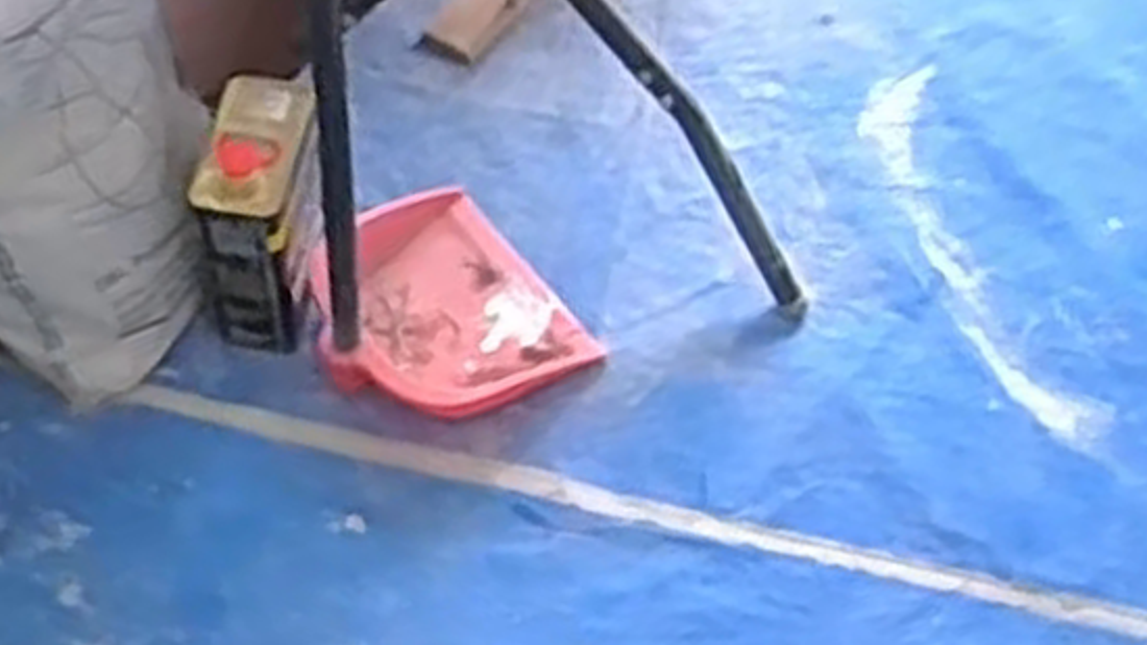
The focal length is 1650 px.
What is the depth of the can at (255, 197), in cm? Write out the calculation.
Edge pixels: (251, 76), (258, 349)
Physical size ≈ 28.2 cm
Size in pixels = sqrt((258 - 251)^2 + (349 - 76)^2) = 273 px
Distance from the camera = focal length * physical size / size in pixels = 1650 * 28.2 / 273 = 170.4 cm
